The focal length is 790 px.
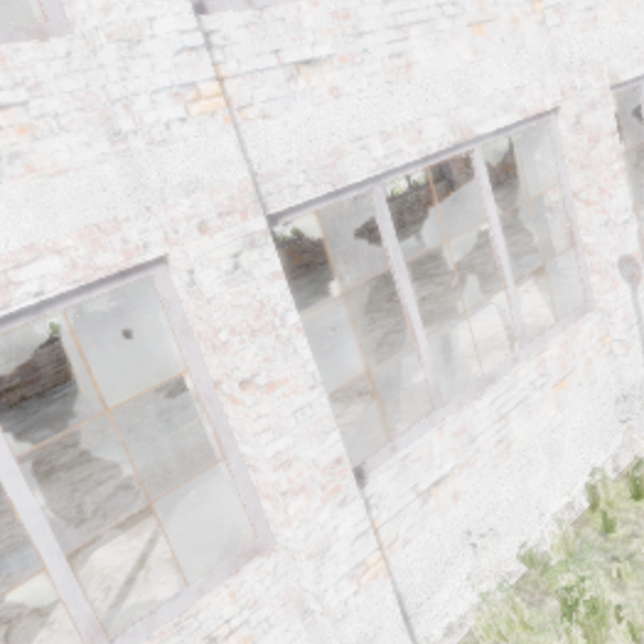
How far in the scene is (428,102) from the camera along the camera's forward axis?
6.52m

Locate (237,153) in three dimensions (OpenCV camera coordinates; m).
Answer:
(-0.49, -1.05, 5.22)

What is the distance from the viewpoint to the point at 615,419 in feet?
27.5

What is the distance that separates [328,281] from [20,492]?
1244cm

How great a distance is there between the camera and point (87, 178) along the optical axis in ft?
16.0

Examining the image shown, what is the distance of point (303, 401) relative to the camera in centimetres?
556

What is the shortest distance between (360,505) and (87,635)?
76.4 inches

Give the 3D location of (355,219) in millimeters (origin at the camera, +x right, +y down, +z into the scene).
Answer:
(937, -2452, 19422)

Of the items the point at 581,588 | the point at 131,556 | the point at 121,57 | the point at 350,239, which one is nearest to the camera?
the point at 121,57

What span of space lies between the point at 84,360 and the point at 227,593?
35.6 ft

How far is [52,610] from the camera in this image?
24.6 feet

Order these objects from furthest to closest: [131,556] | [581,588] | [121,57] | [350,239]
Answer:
1. [350,239]
2. [131,556]
3. [581,588]
4. [121,57]

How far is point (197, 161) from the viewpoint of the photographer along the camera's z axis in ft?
16.6

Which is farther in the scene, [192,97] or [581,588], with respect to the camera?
[581,588]

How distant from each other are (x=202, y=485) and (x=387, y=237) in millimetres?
4005

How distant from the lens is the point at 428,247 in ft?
56.6

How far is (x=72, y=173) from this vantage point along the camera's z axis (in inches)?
190

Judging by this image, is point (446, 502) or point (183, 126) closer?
point (183, 126)

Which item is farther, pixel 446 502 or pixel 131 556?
pixel 131 556

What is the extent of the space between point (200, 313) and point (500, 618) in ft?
12.1

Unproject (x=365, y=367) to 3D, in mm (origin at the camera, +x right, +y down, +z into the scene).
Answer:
(662, 645, 11009)

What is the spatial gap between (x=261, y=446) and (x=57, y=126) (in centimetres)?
225

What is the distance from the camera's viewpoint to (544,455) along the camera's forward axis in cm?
759
